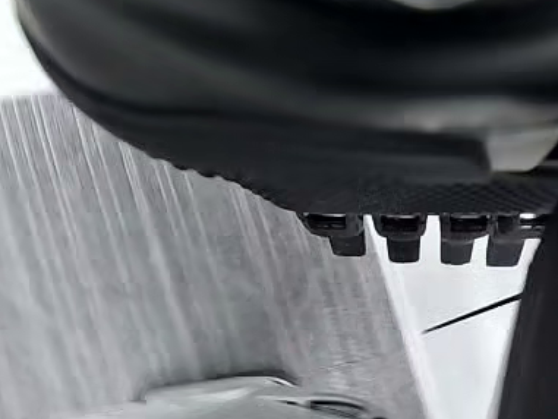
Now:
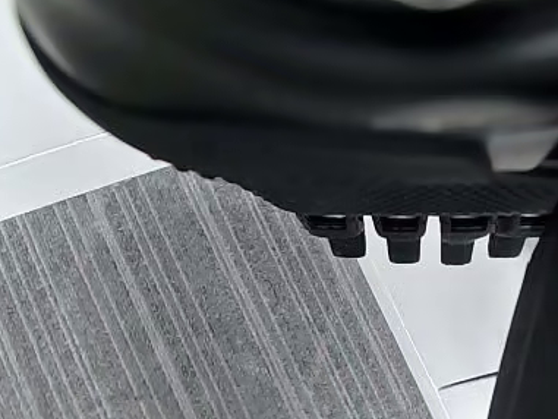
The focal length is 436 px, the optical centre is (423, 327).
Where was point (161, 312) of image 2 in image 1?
[163, 217]
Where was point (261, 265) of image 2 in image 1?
hidden
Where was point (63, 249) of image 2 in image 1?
[72, 137]
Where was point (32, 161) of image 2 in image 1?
hidden
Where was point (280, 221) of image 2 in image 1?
hidden
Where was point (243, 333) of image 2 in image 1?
[240, 250]
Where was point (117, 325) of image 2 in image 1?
[118, 224]
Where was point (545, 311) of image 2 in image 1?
on the gripper
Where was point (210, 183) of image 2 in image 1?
hidden
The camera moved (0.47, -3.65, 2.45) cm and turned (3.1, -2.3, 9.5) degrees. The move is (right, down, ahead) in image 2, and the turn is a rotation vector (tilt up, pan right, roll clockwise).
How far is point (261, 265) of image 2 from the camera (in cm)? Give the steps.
In image 1: hidden, so can't triangulate
Depth ≈ 59.6 cm
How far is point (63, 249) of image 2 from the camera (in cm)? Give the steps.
In image 1: (72, 137)
Lens distortion: small
Corrected for the turn = (72, 137) rotated by (-3.1, 2.3, -9.5) degrees = (83, 225)
Shift in y = 225 − 249 = -24 px
Pixels from centre = 225 − 327 = -102 px
Depth = (focal length × move down − pixels from centre × move ahead) ÷ shift = (436 × (-3.65) − (-102) × 2.45) ÷ (-24) = (-1591.4 − (-249.9)) ÷ (-24) = -1341.5 ÷ (-24) = 55.9 cm
